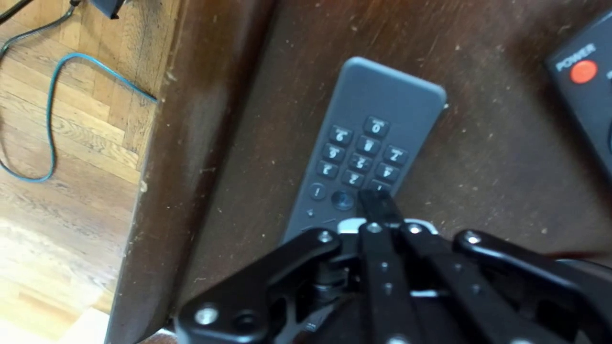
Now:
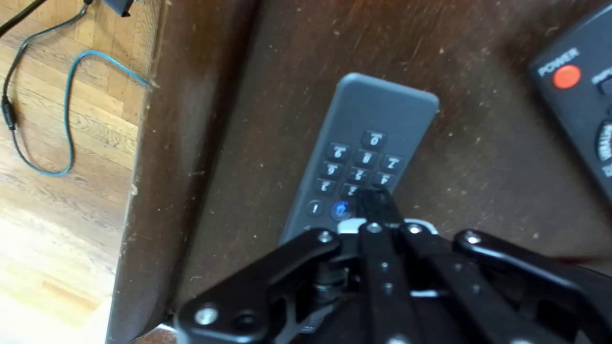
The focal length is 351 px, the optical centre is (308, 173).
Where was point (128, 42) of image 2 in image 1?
[115, 45]
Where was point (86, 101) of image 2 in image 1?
[70, 105]
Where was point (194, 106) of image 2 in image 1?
[209, 100]
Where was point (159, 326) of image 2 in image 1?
[160, 330]
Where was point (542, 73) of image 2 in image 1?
[559, 68]
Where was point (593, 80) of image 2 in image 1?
[608, 75]
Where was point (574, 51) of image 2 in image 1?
[591, 47]
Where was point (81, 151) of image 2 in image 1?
[64, 157]
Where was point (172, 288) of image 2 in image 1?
[174, 290]
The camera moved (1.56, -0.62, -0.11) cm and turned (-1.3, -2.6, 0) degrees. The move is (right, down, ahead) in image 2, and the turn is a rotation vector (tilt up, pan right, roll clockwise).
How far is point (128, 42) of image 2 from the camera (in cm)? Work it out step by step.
In image 1: (115, 45)
Lens distortion: small
With the camera's turn undone = (115, 45) rotated by (1.3, 2.6, 0) degrees = (134, 39)
Parallax in x = 134 - 128 = 6 px, too small to triangulate
Depth by eye ≈ 88.9 cm
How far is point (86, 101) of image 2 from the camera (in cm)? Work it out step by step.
In image 1: (70, 105)
Lens distortion: small
With the camera's turn undone = (70, 105) rotated by (1.3, 2.6, 0) degrees = (92, 99)
Parallax in x = 92 - 86 = 6 px, too small to triangulate
Depth by eye ≈ 99.5 cm
